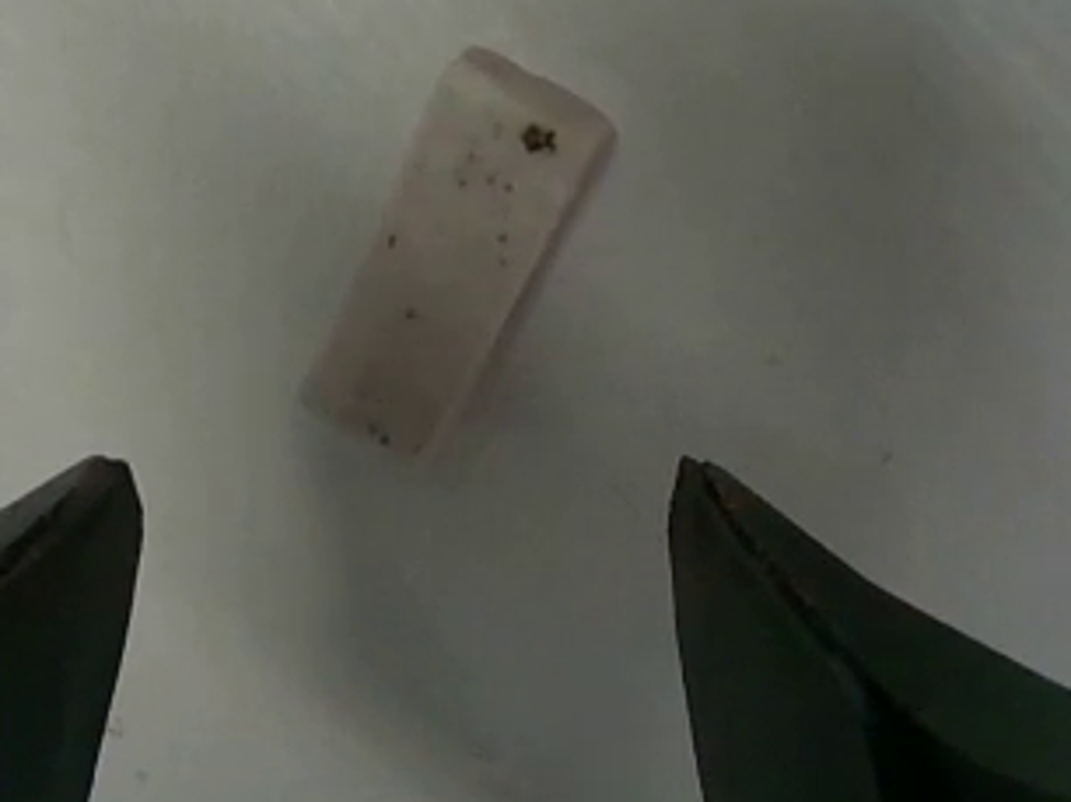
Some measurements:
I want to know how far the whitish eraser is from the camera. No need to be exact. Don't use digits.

sixteen centimetres

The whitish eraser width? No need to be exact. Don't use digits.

two centimetres

